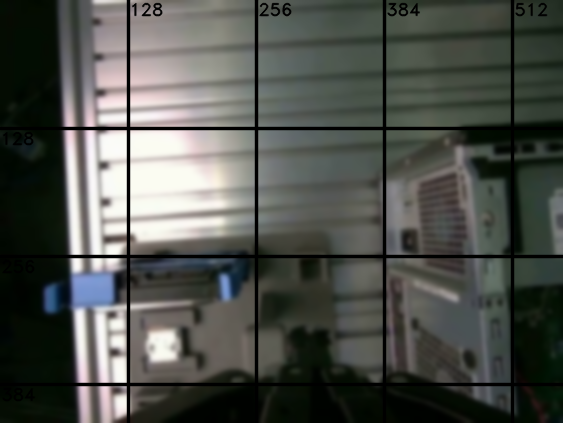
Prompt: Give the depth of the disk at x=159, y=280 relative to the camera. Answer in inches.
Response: 8.5 inches

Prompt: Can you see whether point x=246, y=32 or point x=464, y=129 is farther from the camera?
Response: point x=246, y=32

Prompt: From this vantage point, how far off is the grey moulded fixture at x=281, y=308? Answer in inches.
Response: 14.4 inches

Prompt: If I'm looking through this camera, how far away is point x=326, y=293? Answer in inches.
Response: 14.5 inches

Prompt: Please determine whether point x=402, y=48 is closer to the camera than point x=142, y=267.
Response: no

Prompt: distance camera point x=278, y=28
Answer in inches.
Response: 15.0 inches

